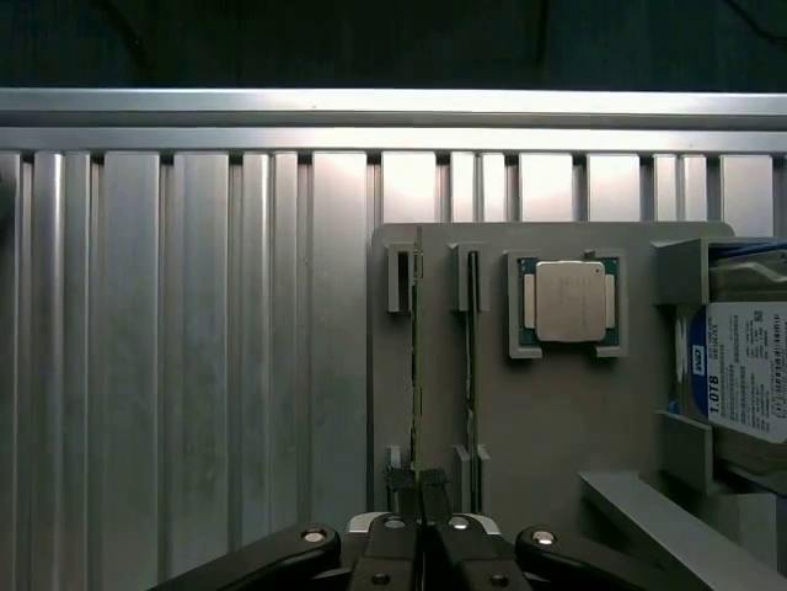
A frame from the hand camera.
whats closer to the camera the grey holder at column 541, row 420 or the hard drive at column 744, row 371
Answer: The hard drive
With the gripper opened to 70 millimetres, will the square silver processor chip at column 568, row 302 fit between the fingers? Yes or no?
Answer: Yes
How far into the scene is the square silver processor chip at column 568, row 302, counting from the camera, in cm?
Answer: 25.6 centimetres
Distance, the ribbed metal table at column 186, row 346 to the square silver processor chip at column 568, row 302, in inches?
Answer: 8.4 inches
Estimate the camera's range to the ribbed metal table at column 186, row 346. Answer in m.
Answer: 0.274 metres
